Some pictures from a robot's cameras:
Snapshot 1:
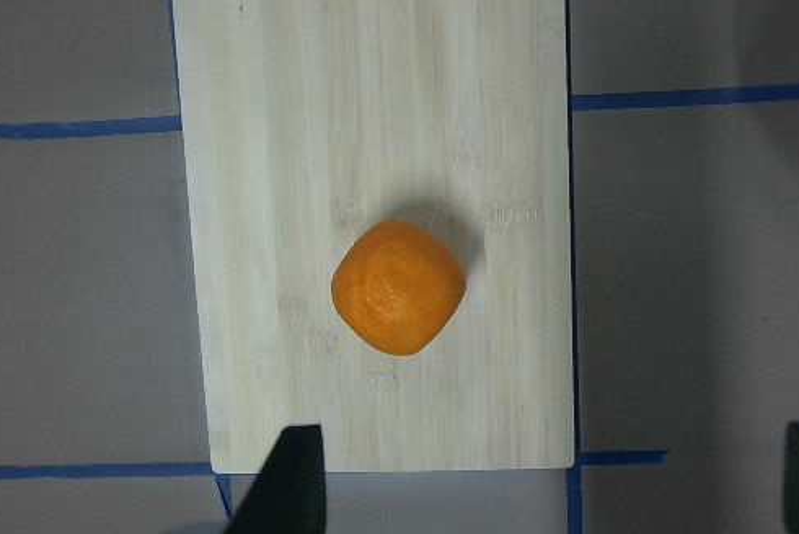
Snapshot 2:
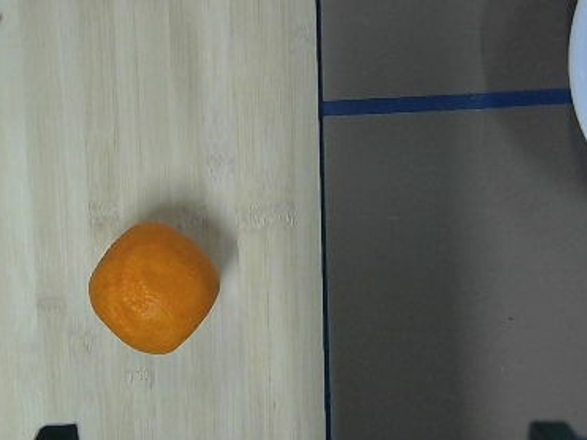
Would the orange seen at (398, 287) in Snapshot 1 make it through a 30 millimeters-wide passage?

No

